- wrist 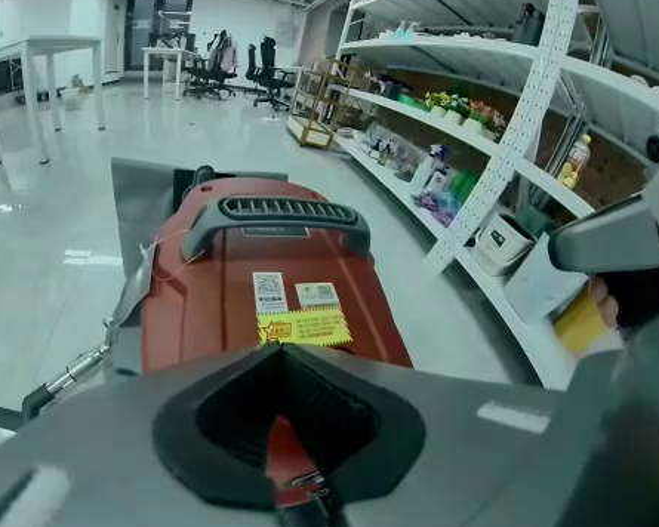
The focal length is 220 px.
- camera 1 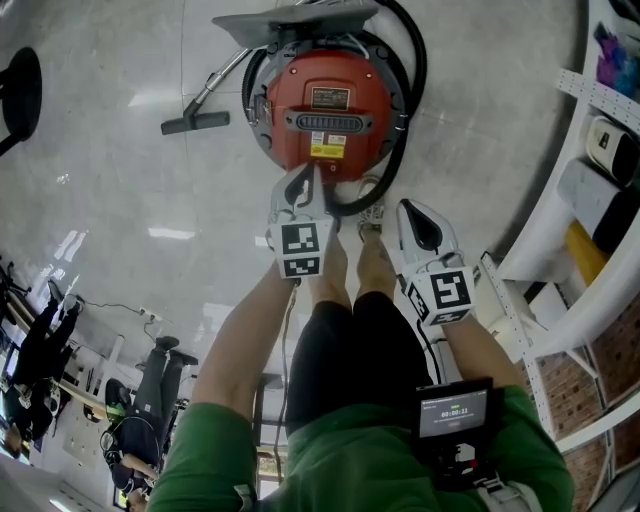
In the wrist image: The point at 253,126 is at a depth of 194.8 cm.
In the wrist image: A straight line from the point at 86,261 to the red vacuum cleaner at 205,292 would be 73.4 cm long.
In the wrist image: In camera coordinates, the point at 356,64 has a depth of 223.3 cm.
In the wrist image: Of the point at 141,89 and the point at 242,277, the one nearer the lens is the point at 242,277.
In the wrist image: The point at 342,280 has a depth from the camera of 17.3 cm.
